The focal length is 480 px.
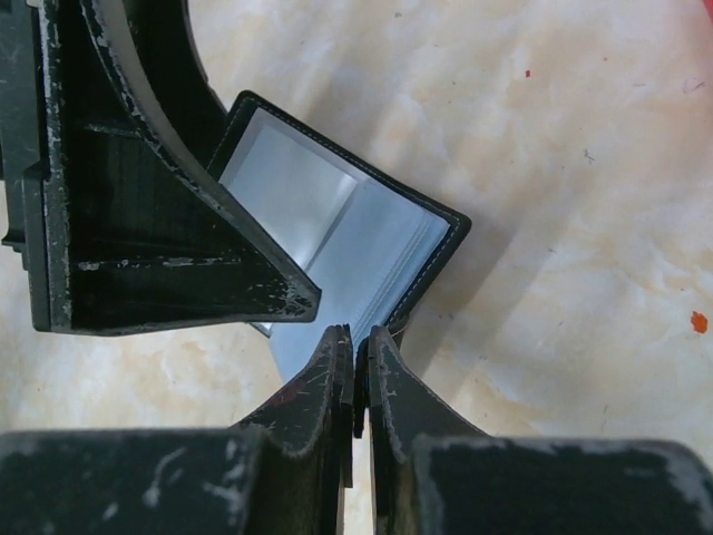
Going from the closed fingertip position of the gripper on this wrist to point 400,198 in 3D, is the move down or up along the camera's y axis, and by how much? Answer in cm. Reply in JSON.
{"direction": "up", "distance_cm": 4.9}

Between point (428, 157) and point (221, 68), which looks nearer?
point (428, 157)

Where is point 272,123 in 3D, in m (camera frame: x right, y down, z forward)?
(-0.039, -0.068, 0.228)

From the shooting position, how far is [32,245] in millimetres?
130

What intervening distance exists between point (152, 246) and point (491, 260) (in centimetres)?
13.1

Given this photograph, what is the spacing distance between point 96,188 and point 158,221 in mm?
18

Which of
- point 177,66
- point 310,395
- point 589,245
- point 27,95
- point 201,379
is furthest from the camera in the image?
point 201,379

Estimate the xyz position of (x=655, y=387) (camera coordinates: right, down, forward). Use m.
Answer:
(0.105, 0.042, 0.163)

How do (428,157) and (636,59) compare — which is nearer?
(636,59)

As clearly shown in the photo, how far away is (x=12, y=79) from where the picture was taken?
128 millimetres

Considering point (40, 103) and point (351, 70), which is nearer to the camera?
point (40, 103)

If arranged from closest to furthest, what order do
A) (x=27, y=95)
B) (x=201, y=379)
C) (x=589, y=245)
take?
(x=27, y=95), (x=589, y=245), (x=201, y=379)

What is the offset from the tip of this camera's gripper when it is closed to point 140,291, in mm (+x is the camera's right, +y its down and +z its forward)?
(-70, -14, 7)

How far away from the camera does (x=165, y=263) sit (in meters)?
0.151

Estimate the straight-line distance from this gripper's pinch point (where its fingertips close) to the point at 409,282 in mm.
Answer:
47

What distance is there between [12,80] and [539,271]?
7.18 inches

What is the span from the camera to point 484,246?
0.205 m

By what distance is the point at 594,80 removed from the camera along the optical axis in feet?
0.630

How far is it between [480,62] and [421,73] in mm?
30

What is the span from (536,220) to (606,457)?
6.91 inches

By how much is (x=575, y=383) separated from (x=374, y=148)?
143 mm

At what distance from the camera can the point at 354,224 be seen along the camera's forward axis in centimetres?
20.7

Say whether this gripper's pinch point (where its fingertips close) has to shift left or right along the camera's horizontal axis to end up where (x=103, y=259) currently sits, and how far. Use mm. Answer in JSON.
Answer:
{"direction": "left", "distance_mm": 76}

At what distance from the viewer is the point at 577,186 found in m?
0.189

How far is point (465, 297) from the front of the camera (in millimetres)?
206

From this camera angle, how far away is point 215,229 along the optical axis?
15.2 centimetres

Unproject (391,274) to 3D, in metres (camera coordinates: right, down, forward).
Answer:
(0.014, 0.003, 0.191)
